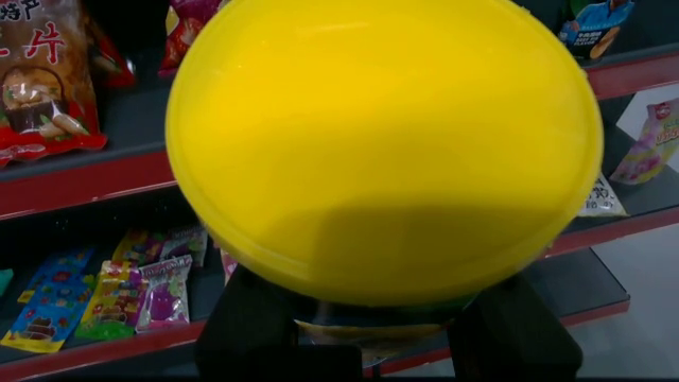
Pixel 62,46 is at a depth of 393mm.
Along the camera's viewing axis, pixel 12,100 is 373mm out.
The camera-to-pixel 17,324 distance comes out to 748mm.
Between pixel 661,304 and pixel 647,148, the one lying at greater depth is pixel 661,304.
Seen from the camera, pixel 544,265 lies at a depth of 1146mm.
